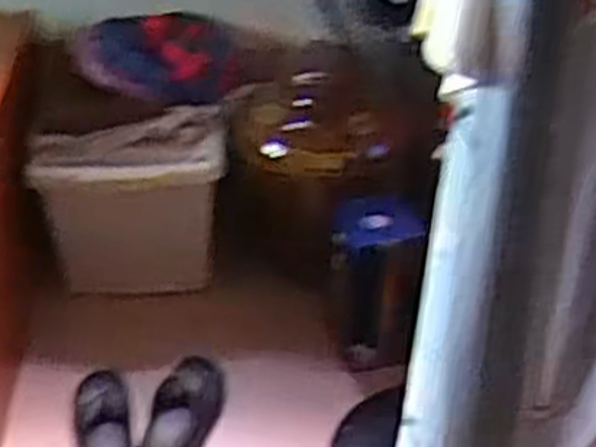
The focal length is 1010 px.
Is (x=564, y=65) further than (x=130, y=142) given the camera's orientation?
No

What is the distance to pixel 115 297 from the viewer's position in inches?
89.89

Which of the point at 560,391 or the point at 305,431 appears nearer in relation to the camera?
the point at 560,391

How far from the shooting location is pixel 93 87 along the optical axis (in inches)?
85.98

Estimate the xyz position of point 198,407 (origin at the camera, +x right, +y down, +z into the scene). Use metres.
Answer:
(-0.190, 0.350, 1.932)

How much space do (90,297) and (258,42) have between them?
69.0 cm

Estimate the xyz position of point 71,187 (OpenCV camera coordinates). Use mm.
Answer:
(-452, -72, 1988)

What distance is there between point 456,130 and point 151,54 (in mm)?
1596

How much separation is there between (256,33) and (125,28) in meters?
0.33

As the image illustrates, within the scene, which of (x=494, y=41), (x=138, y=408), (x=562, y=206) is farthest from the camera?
(x=138, y=408)

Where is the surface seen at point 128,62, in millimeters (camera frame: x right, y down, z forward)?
(-378, -358, 2227)

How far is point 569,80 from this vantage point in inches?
28.20

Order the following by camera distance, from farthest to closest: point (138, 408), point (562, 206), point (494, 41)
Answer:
point (138, 408) → point (562, 206) → point (494, 41)

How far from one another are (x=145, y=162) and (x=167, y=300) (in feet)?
1.29

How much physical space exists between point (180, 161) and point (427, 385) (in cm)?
126.9

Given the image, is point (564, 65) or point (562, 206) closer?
point (564, 65)

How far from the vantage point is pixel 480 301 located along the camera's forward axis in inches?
32.43

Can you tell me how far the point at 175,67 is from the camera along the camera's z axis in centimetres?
222.4

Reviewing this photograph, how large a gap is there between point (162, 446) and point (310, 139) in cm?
67.2

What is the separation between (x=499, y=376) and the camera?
0.89m

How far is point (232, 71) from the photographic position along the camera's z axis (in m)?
2.27

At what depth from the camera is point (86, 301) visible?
226.5 cm

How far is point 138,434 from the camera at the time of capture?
188.5cm
